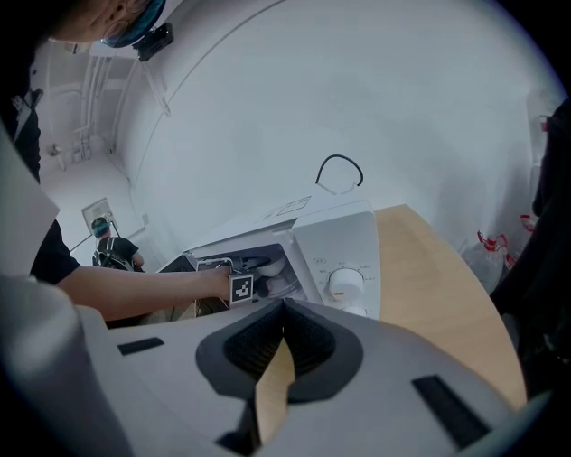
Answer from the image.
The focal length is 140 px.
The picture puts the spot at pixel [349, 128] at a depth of 475 mm.
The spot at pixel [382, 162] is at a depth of 488 mm.
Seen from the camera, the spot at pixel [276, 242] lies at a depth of 189 mm.
